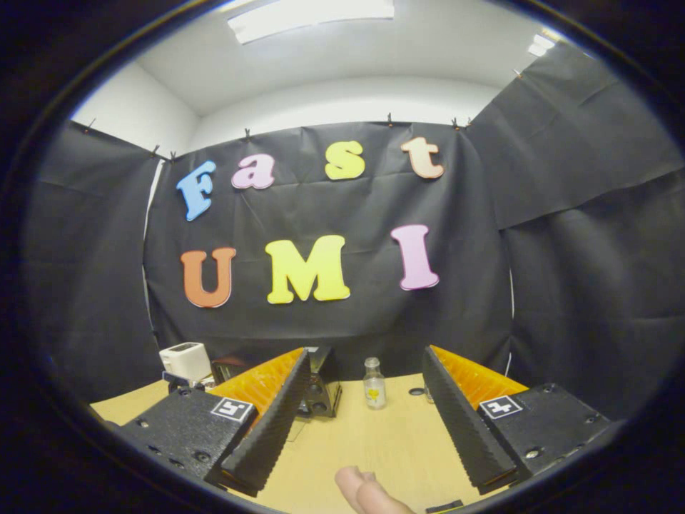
Question: How much further from the camera does point [420, 337] appear to be than point [368, 432]? (in centimeters) Just the number.
Answer: 46.5

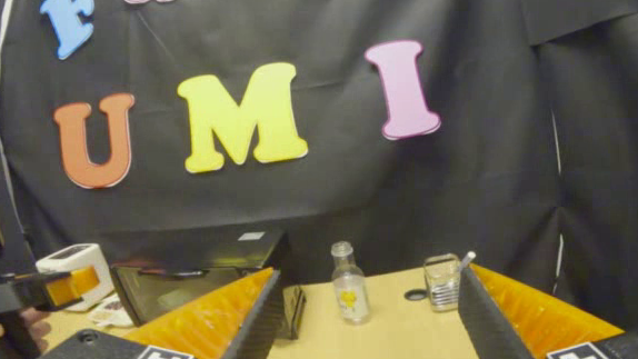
Question: How much further from the camera does point [178, 182] appear to be than point [177, 249]? (in centimeters) Just the number.
Answer: 25.3

